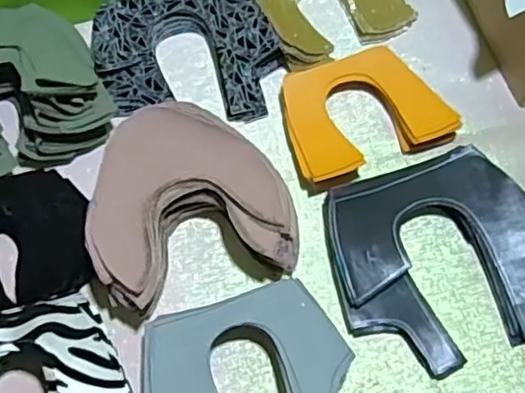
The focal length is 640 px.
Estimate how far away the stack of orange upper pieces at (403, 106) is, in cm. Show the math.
Opposite edges: (294, 161), (455, 111)
Real span ≈ 17.1 cm
Span in the image = √((455 - 294)² + (161 - 111)²) = 169 px
Distance from the camera = focal length · real span / span in the image = 640 · 17.1 / 169 = 64.8 cm
